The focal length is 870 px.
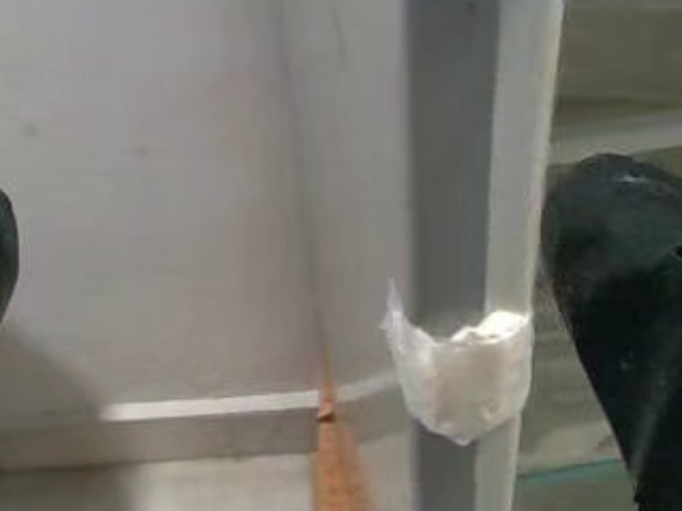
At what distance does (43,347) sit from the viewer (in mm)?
832

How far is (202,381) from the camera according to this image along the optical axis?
88.0cm

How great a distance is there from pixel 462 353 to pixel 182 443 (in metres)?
0.73

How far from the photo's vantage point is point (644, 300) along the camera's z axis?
0.08 meters

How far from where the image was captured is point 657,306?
0.263ft

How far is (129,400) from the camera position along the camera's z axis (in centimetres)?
89.1

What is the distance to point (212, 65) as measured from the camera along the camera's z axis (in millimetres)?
642

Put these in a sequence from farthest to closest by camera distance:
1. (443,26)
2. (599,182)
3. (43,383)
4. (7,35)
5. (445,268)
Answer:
(43,383) → (7,35) → (445,268) → (443,26) → (599,182)

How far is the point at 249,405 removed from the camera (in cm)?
89.7

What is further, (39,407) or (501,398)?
(39,407)

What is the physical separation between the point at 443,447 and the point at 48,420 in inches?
28.52

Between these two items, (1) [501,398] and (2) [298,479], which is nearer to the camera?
(1) [501,398]

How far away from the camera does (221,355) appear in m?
0.86

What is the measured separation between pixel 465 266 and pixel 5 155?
563 mm

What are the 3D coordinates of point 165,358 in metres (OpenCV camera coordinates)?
(-0.175, 0.102, 0.856)

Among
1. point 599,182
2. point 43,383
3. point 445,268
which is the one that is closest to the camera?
point 599,182

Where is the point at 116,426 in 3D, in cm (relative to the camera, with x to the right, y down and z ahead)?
(-23.6, 17.9, 90.2)

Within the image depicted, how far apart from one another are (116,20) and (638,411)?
1.933ft

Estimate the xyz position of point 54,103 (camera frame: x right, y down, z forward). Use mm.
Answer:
(-226, -119, 655)

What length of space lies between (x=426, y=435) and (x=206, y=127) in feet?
1.54

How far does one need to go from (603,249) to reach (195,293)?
0.74 m

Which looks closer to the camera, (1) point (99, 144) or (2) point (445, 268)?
(2) point (445, 268)

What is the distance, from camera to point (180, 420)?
0.90 meters
